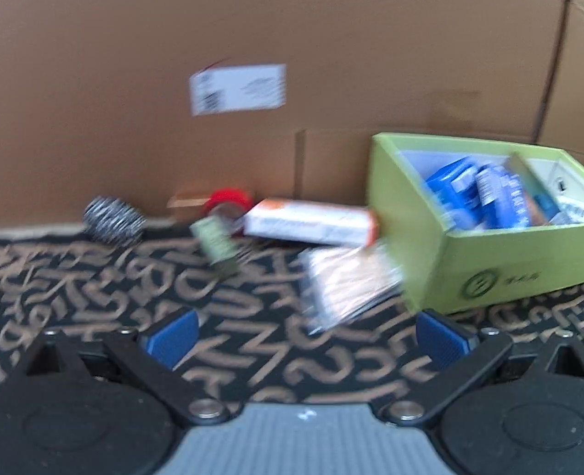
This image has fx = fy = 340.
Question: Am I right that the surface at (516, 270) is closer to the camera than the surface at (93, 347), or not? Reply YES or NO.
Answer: NO

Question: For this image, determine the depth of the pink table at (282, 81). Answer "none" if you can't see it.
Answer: none

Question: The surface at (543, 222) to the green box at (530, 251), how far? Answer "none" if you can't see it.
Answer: 3.4in

